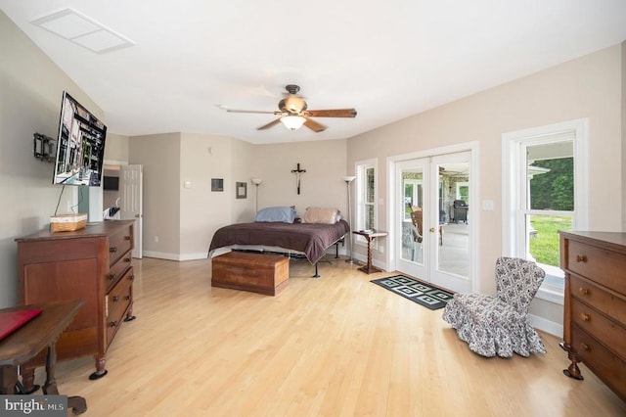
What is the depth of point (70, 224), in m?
1.988
